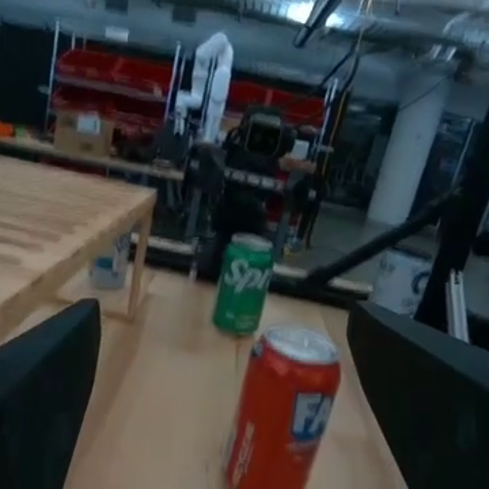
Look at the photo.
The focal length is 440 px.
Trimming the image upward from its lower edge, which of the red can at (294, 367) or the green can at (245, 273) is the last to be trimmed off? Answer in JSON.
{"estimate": "the green can"}

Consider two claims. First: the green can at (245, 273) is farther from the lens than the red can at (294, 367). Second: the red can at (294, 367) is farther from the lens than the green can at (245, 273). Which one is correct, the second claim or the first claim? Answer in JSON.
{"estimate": "the first claim"}

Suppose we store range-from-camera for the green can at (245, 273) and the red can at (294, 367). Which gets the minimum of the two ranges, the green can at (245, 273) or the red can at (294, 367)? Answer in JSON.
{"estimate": "the red can"}

